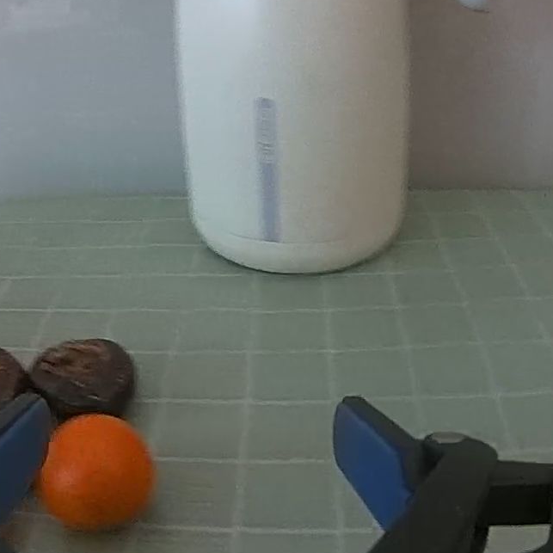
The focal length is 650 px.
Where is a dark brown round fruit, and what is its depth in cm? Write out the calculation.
Position in the image: (80, 376)
Opposite edges: (31, 382), (134, 375)
Size in pixels = √((134 − 31)² + (382 − 375)²) = 103 px
Actual size ≈ 4.4 cm
Distance = focal length × actual size / size in pixels = 650 × 4.4 / 103 = 27.8 cm
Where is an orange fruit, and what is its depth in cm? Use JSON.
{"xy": [100, 469], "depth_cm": 20.2}
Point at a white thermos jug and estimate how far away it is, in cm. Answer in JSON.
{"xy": [291, 18], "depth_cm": 28.8}
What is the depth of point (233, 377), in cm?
28.7
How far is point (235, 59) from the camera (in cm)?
30.5
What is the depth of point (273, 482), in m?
0.233
